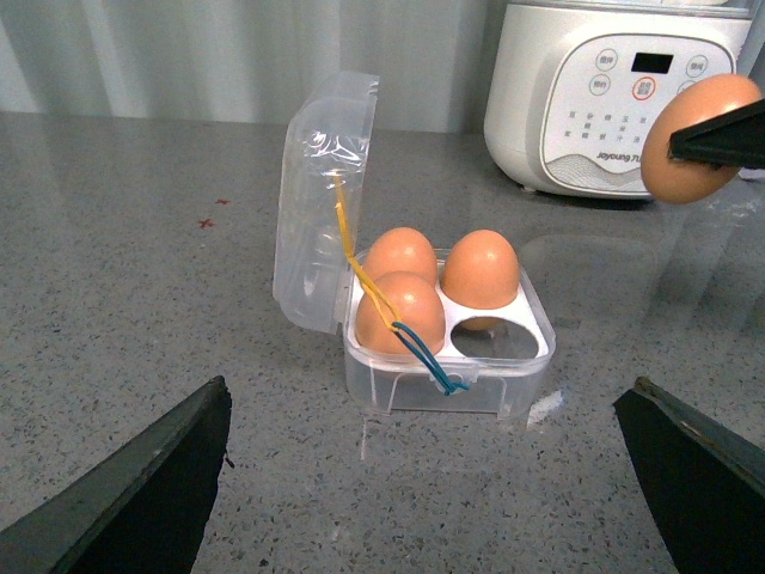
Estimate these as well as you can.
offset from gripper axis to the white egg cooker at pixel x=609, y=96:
right: 18.6 cm and up: 1.4 cm
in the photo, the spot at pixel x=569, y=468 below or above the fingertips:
below
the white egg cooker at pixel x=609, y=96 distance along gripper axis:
35.7 cm
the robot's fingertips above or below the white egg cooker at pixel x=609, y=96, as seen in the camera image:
below
